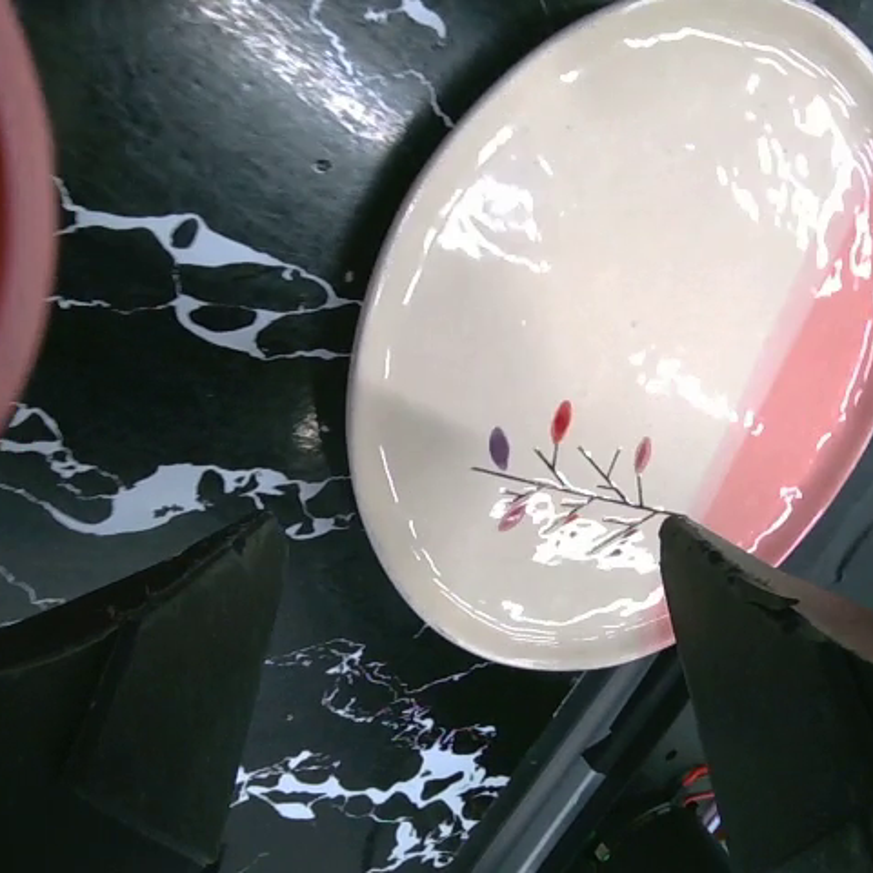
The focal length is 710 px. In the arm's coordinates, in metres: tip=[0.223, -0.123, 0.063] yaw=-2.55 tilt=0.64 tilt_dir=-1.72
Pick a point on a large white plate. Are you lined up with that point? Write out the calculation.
Large white plate: pixel (637, 317)
Where the gripper would land if lowered straight down: (395, 450)
Error right in the picture: about 0.077 m
Error up in the picture: about 0.028 m
Picture right, in the arm's axes = (cos(yaw), sin(yaw)) = (cos(-2.55), sin(-2.55)) = (-0.830, -0.558)
Picture up, in the arm's axes = (-sin(yaw), cos(yaw)) = (0.558, -0.830)
Move = error right * picture right + error up * picture up = 0.077 * (-0.830, -0.558) + 0.028 * (0.558, -0.830) = (-0.048, -0.066) m
Goal = tip + move = (0.223, -0.123) + (-0.048, -0.066) = (0.175, -0.189) m
Distance to move = sqrt((-0.048)^2 + (-0.066)^2) = 0.082 m
Lined up (within 0.02 m)? 0.082 >= 0.02, so no
